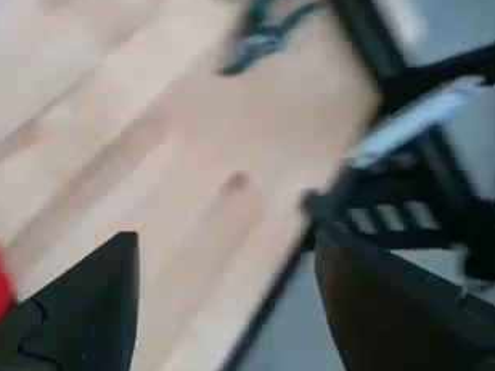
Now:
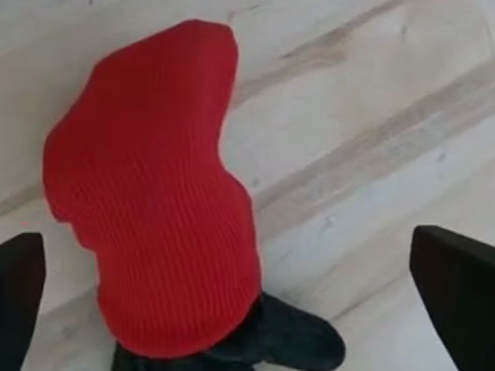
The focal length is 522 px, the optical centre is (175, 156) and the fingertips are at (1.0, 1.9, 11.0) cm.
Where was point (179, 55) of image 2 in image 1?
out of view
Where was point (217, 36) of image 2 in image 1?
out of view
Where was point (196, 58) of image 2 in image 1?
out of view
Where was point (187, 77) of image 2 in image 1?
out of view
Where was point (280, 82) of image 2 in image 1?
[0, 163]
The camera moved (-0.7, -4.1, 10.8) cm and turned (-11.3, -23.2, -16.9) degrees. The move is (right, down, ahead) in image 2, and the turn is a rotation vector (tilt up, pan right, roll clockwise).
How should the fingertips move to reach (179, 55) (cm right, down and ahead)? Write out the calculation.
Same point in image 1: out of view, so can't triangulate
Depth by eye ≈ 14.4 cm
Right of the camera = (x - centre x) · depth / focal length = (179 - 175) · 14.4 / 522 = 0.1 cm
Down from the camera = (y - centre y) · depth / focal length = (55 - 156) · 14.4 / 522 = -2.8 cm
Offset = (right, down, depth) - fingertips = (0.1, -2.8, 14.4) - (1.0, 1.9, 11.0) = (-0.9, -4.7, 3.4) cm
Would closing now pinch that exact spot? no
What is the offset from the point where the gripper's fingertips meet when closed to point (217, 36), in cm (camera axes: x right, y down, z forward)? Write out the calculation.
Same point in image 1: out of view, so can't triangulate
Depth by eye ≈ 14.4 cm
Right of the camera = (x - centre x) · depth / focal length = (217 - 175) · 14.4 / 522 = 1.2 cm
Down from the camera = (y - centre y) · depth / focal length = (36 - 156) · 14.4 / 522 = -3.3 cm
Offset = (right, down, depth) - fingertips = (1.2, -3.3, 14.4) - (1.0, 1.9, 11.0) = (0.2, -5.2, 3.4) cm
Would closing now pinch that exact spot? no
